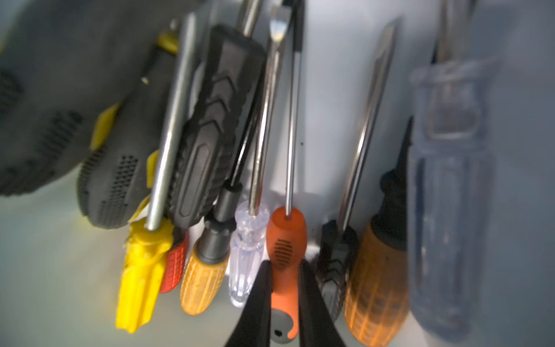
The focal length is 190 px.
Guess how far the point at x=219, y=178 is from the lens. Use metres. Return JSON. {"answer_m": 0.080}
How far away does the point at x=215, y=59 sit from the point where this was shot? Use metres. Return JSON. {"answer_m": 0.062}
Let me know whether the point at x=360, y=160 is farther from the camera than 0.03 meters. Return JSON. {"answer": true}
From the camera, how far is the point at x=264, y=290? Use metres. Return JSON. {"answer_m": 0.079}
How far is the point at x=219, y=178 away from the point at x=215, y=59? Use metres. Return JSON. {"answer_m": 0.040}
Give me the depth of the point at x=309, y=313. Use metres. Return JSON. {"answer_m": 0.068}
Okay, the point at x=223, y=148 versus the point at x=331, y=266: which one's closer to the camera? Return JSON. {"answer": "point at x=223, y=148"}
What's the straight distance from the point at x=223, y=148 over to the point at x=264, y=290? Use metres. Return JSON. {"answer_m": 0.056}
